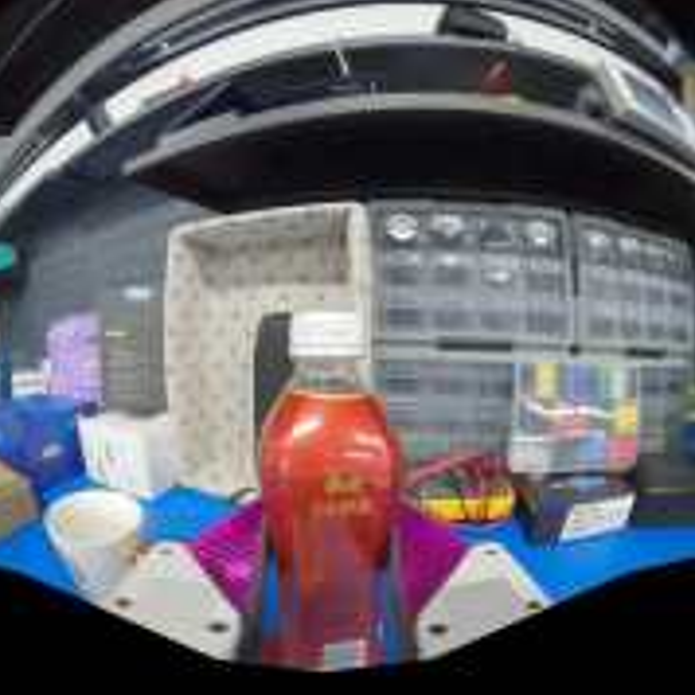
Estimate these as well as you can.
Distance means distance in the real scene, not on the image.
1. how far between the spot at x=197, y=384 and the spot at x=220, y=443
0.098 metres
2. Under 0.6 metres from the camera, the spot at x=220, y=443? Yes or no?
yes
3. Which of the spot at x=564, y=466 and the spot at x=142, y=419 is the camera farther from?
the spot at x=142, y=419
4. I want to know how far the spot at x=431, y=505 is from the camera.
0.329 metres
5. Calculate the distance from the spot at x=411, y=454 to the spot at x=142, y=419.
0.381 metres
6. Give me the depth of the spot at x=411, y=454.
0.433 metres
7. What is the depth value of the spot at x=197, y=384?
0.443 metres
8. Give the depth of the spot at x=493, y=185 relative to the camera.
0.471 metres
